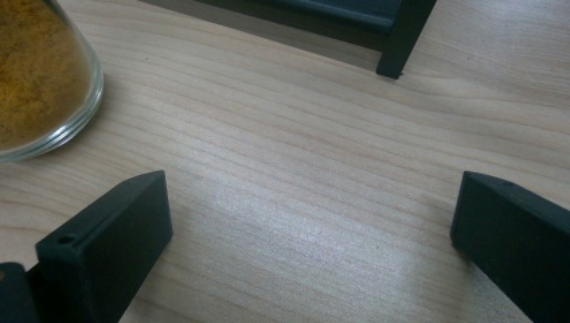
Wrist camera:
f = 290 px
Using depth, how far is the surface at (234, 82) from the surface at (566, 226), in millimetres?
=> 86 millimetres
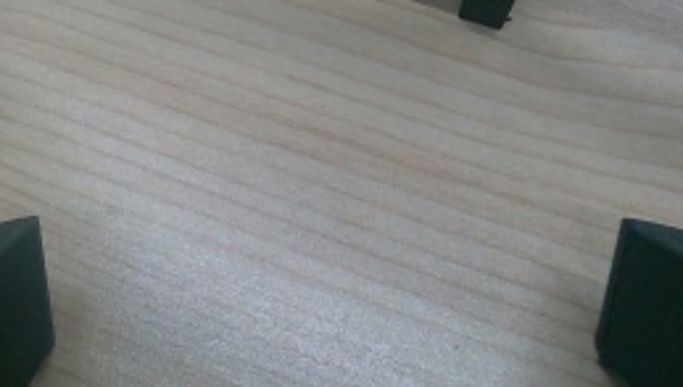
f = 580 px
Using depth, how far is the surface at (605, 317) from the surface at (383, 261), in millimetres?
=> 27 millimetres
